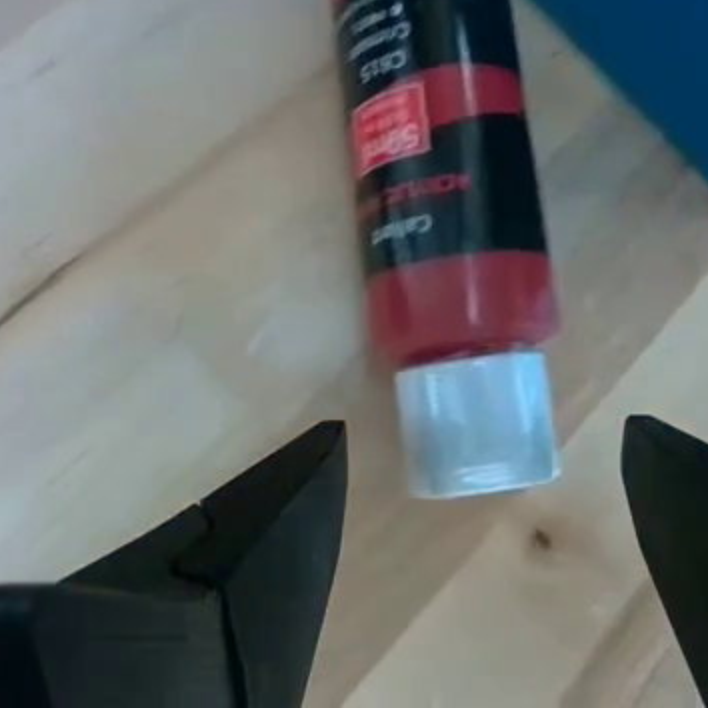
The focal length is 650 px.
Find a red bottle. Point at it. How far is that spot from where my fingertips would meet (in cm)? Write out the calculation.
Where the fingertips would meet: pixel (500, 454), depth ≈ 10.9 cm
Red bottle: pixel (455, 229), depth ≈ 10.3 cm
Ahead = object depth − fingertip depth = 10.3 − 10.9 = -0.6 cm
Right of the fingertips ≈ -0.8 cm
Down from the fingertips ≈ -3.7 cm
Distance = √(ahead² + right² + down²) = √((-0.6)² + (-0.8)² + (-3.7)²) = 3.8 cm
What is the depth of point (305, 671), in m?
0.083
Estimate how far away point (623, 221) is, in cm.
14.4
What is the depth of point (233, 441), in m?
0.123
